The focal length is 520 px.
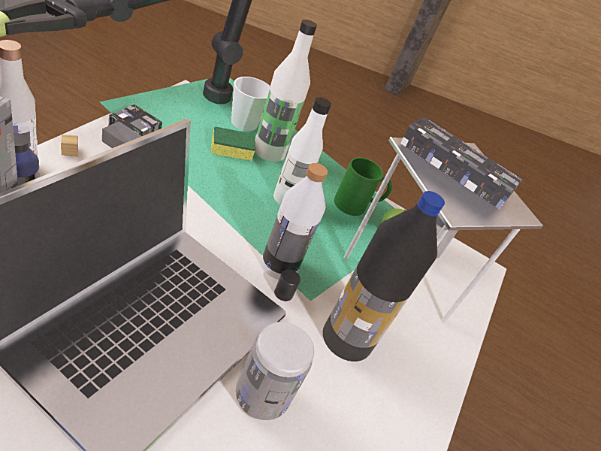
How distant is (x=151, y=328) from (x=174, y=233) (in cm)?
18.9

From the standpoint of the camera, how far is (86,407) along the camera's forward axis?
0.643 metres

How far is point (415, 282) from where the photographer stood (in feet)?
2.311

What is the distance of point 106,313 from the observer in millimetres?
742

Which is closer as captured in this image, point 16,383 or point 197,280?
point 16,383

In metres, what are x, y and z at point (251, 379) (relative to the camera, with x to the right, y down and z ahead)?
(-0.063, 0.198, 0.665)

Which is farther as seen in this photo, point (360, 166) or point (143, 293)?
point (360, 166)

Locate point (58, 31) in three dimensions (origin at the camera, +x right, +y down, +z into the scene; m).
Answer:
(-1.172, -0.938, 2.521)

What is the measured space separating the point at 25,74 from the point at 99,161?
6.132ft

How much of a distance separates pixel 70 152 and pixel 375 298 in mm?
629

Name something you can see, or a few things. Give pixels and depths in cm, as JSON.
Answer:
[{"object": "box", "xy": [460, 161], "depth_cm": 77.0}, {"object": "block", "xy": [69, 145], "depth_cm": 95.4}, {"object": "bottle", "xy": [303, 149], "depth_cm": 95.6}, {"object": "laptop", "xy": [119, 296], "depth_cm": 77.0}]

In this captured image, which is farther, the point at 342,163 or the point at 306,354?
the point at 342,163

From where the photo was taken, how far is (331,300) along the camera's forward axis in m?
0.905

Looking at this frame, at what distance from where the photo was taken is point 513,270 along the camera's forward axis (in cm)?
222.0

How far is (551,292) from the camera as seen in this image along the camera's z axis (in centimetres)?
218.9

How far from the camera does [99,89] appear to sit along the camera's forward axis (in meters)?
2.278

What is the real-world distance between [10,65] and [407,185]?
75.92 inches

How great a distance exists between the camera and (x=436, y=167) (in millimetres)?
797
